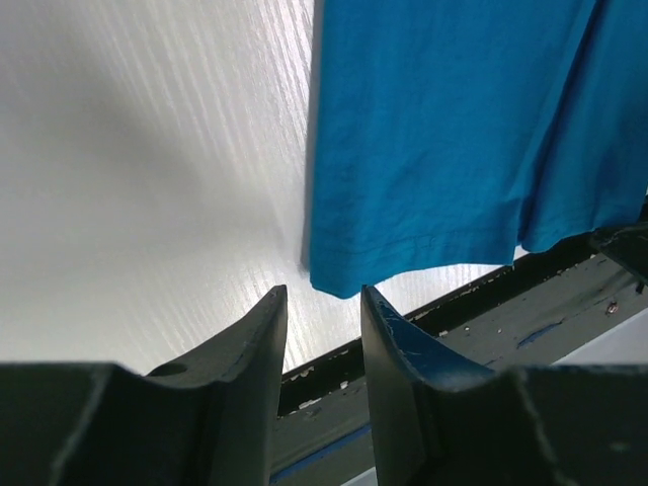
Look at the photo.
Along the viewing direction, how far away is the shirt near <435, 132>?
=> 17.9cm.
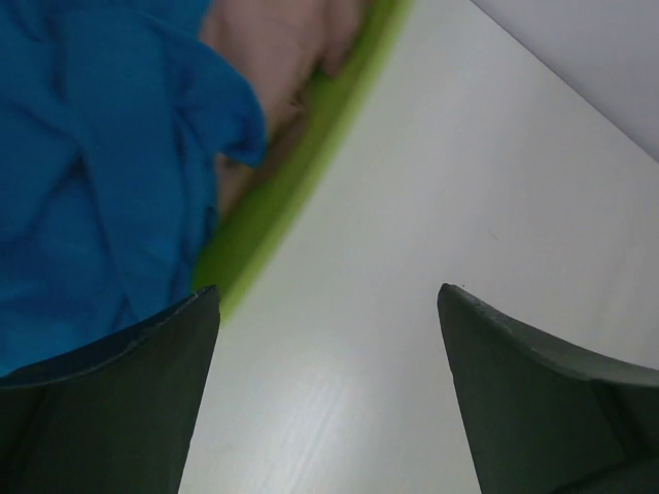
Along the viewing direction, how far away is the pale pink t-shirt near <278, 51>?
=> 27.1cm.
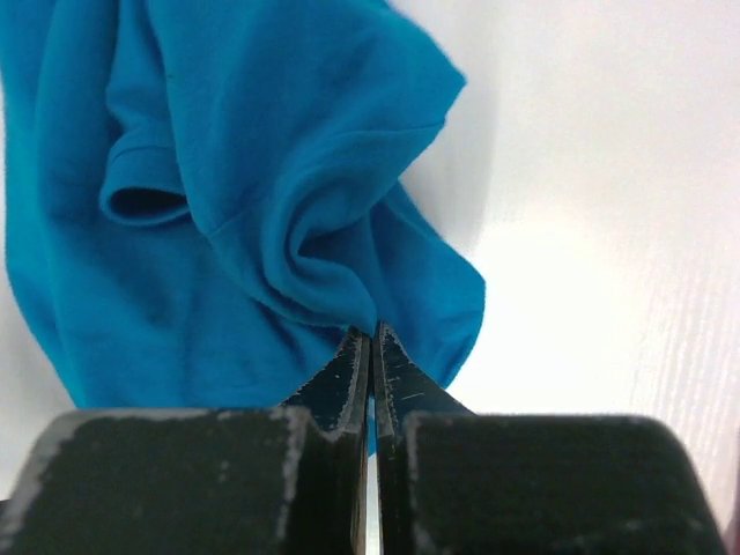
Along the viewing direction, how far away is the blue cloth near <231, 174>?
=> 15.5cm.
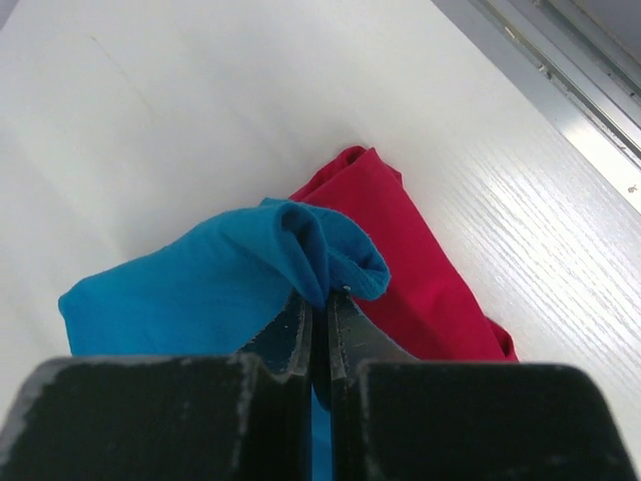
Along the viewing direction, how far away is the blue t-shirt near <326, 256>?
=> 13.4cm.
